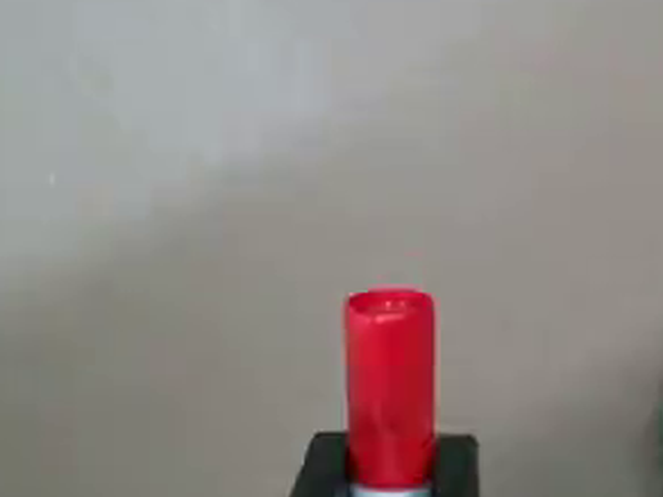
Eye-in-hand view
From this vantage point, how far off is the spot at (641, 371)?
36.1 centimeters.
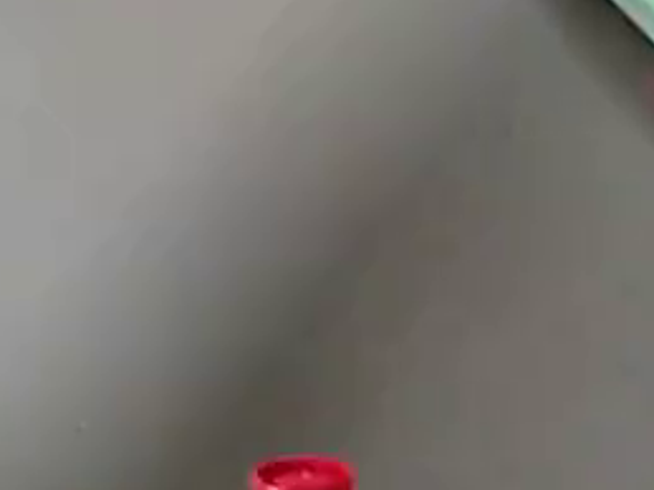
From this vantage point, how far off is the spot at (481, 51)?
34.5 centimeters.
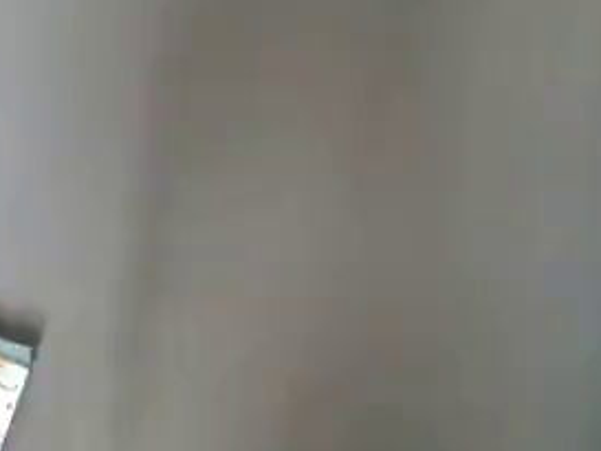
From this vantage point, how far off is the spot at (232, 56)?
55.3 centimeters.
